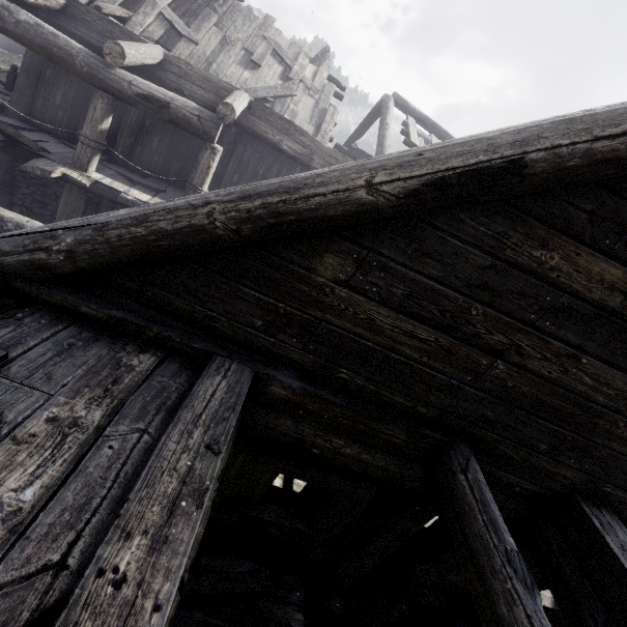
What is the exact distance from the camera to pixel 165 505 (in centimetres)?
168

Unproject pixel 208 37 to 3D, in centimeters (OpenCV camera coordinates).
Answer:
(-312, -818, 991)

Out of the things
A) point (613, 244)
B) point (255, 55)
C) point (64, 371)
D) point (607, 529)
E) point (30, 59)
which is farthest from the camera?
point (255, 55)

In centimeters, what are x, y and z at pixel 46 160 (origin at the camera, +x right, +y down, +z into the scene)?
(-557, -319, 684)

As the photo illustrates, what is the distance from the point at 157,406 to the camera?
7.52 feet

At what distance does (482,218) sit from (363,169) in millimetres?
985

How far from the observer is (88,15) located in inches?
309

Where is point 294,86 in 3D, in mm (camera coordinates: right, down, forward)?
(-614, -7366, 10872)

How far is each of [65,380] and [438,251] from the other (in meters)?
2.86

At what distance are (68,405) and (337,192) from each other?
7.27 feet

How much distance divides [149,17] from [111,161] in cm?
407

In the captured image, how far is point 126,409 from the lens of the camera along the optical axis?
2.16 m

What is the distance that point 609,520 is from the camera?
129 inches

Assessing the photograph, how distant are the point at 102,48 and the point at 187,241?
9.20m

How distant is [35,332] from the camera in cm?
250

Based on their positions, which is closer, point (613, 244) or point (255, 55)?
point (613, 244)

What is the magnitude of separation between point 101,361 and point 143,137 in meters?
8.79

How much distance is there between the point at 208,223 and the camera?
91.9 inches

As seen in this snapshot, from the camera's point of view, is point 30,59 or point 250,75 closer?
point 30,59

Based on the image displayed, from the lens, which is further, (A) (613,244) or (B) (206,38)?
(B) (206,38)

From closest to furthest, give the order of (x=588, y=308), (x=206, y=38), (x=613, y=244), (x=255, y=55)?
1. (x=613, y=244)
2. (x=588, y=308)
3. (x=206, y=38)
4. (x=255, y=55)

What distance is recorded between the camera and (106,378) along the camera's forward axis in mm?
2370

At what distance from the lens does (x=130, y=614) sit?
1.30m
